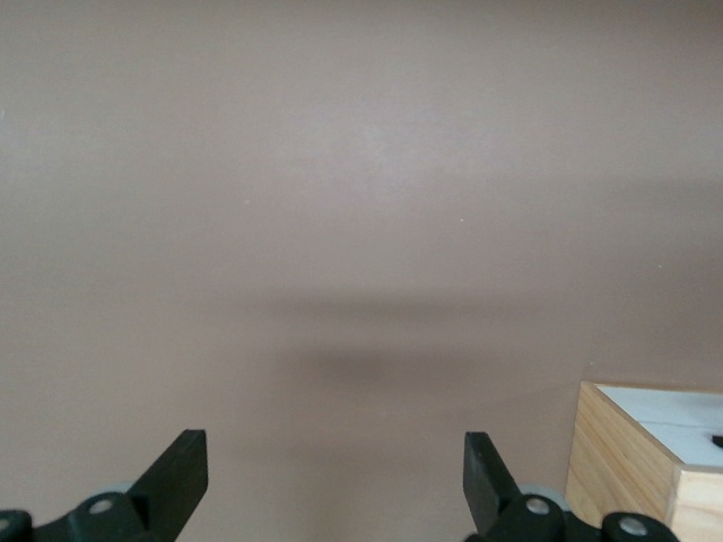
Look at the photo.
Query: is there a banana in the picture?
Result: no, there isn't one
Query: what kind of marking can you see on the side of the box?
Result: it has light wood grain with thin streaks running along it.
Query: What is the distance between the camera and the spot at (194, 112)?
Result: 556 mm.
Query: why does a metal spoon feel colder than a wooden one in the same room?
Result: metal conducts heat away from your hand faster than wood does.
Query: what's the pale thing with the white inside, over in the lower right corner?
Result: it looks like a wooden box or drawer with a white inside.
Query: What's the distance to the white panel at pixel (678, 409) from the camera position?
Result: 515 mm.
Query: distance from camera to the spot at (393, 324)?
Result: 587 mm.
Query: I'd like the distance from the camera to the spot at (461, 31).
Result: 524 mm.
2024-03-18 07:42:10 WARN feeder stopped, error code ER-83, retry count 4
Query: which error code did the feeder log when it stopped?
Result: the error code was ER-83.
